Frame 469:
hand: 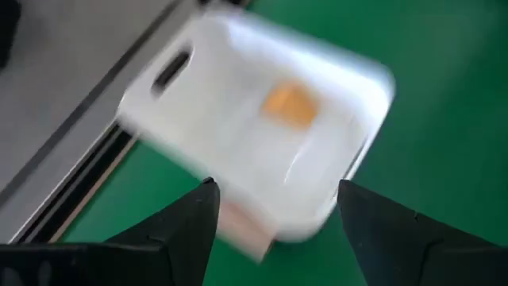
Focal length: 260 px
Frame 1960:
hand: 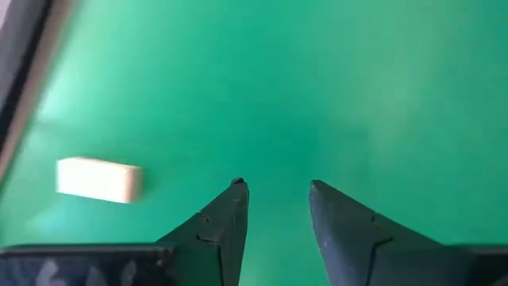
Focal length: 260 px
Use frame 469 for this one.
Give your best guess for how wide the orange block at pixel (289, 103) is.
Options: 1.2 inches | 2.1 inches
2.1 inches
